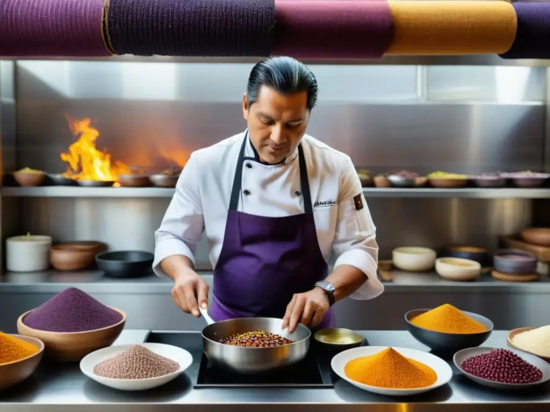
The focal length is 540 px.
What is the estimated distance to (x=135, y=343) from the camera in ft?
6.14

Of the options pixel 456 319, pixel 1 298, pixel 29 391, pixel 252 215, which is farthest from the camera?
pixel 1 298

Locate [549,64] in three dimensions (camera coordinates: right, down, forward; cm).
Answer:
(183, -95, 359)

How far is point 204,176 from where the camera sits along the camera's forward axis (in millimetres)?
2264

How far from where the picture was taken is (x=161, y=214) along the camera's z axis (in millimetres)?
3859

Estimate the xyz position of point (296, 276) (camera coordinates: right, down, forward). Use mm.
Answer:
(89, 288, 2186)

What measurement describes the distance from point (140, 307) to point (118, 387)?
200 centimetres

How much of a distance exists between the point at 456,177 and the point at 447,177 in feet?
0.20

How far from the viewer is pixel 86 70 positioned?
379 centimetres

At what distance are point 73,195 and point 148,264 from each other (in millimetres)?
650

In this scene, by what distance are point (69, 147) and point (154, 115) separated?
25.6 inches

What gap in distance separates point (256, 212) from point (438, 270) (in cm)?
178

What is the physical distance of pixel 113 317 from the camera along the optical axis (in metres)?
1.77

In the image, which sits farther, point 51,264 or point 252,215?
point 51,264

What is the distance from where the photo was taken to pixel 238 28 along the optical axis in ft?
4.98

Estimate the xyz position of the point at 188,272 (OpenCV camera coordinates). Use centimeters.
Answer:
(-31, 24, 195)

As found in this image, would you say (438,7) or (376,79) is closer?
(438,7)

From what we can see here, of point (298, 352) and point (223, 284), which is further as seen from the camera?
point (223, 284)

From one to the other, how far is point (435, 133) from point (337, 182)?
194cm

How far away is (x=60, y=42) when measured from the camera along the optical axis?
5.07 feet

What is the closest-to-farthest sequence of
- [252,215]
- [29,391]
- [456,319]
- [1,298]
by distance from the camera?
[29,391], [456,319], [252,215], [1,298]

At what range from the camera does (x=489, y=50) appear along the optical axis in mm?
1633

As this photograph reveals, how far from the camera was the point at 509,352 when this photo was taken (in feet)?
5.21
